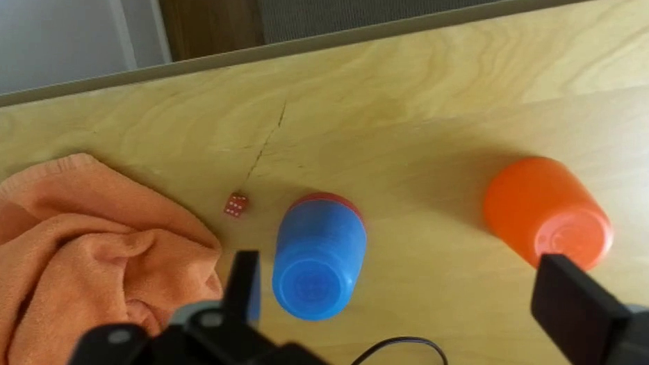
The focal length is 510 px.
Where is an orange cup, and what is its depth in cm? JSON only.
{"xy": [547, 212], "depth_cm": 33.4}
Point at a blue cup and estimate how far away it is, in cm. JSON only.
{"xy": [319, 257], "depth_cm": 34.6}
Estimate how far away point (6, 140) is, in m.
0.450
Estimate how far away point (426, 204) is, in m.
0.427
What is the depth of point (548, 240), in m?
0.337
